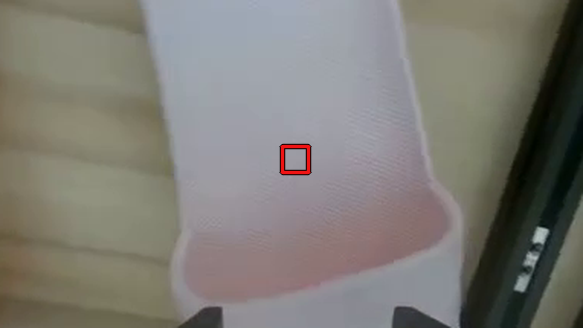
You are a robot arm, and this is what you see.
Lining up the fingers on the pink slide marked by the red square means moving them 0.0 inches to the left and 0.7 inches up.
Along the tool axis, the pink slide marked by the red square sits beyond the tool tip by 3.2 inches.
